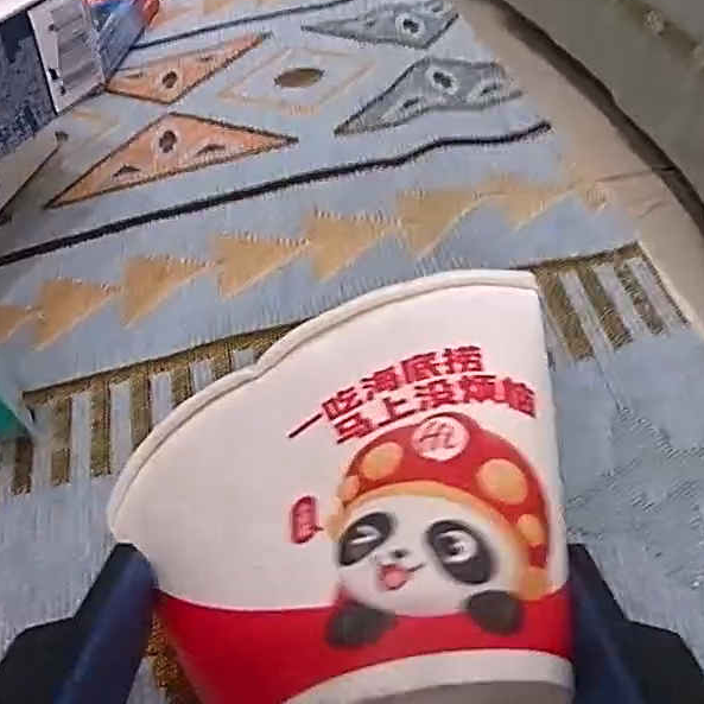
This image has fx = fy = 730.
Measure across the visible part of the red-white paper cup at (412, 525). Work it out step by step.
Real size: about 6.7 cm
Opposite edges: (168, 629), (557, 465)
Size in pixels = sqrt((557 - 168)^2 + (629 - 465)^2) = 422 px
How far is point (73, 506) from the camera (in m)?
0.151
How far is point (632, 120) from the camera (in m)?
0.840
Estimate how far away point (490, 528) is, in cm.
9.8
